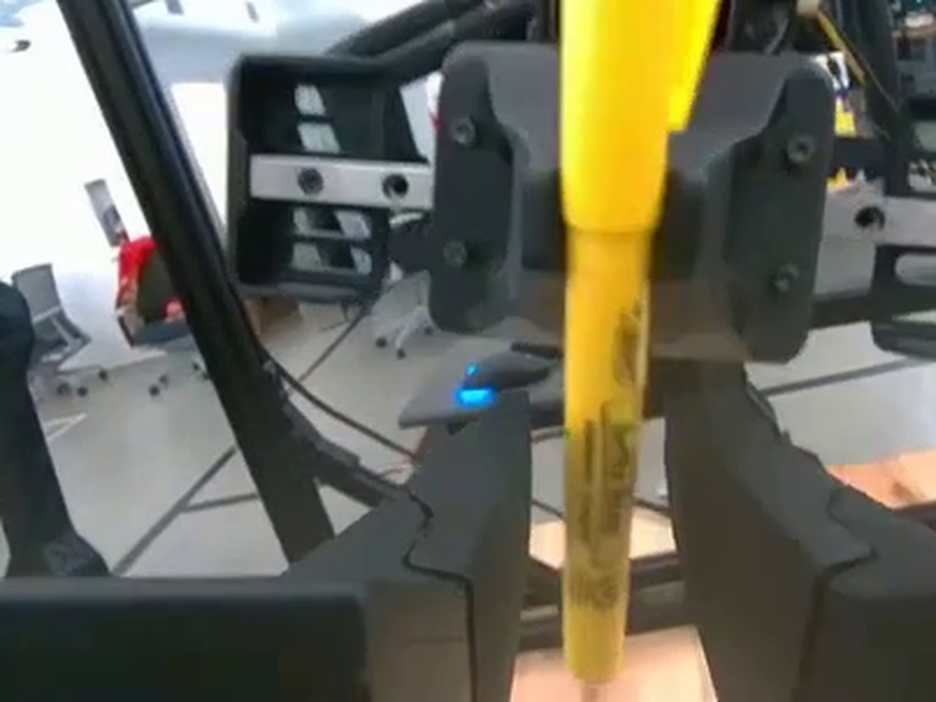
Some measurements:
the yellow marker at (635,45) distance from fingertips (centimeters): 5.4
